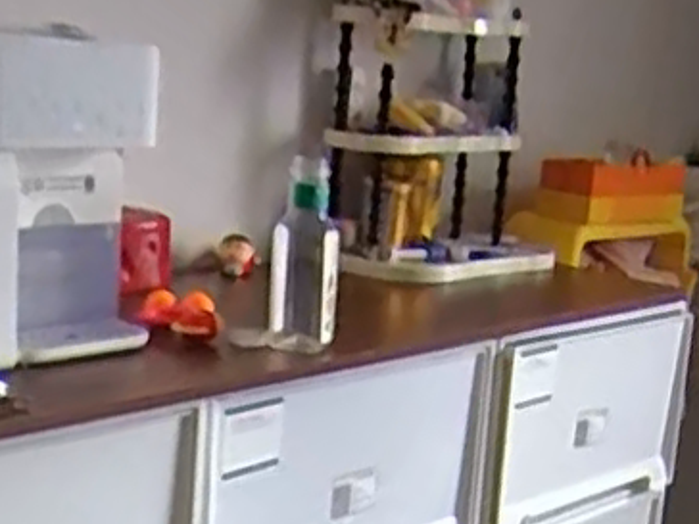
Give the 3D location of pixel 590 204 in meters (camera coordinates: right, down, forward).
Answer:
(0.404, -0.097, 1.942)

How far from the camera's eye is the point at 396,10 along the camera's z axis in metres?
1.57

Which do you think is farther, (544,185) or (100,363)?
(544,185)

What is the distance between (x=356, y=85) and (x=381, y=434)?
615 mm

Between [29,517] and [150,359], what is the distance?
20.4 cm

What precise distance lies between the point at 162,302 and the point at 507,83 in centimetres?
77.3

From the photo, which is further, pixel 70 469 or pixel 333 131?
pixel 333 131

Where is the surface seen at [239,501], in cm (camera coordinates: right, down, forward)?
(-11.2, 24.3, 118.2)

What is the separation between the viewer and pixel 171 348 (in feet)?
4.00

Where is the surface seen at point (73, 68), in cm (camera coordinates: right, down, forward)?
(-25.7, -18.1, 110.0)

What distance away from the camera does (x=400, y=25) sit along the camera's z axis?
157.2 cm

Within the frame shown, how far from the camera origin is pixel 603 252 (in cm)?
198.2

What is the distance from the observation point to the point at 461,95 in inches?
71.41

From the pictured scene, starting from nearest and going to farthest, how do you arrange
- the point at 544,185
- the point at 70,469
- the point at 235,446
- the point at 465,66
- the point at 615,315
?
the point at 70,469 < the point at 235,446 < the point at 615,315 < the point at 465,66 < the point at 544,185

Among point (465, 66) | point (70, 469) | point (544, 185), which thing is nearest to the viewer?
point (70, 469)

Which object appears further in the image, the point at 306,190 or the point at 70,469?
the point at 306,190

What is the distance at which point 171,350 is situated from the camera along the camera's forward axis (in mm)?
1212

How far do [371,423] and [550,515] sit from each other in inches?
16.35

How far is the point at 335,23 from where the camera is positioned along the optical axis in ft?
5.45

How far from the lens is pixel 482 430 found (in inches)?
55.93

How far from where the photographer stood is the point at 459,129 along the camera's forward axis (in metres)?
1.69

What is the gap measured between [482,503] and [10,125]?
0.76 meters

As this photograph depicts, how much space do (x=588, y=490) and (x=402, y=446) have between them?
1.409ft
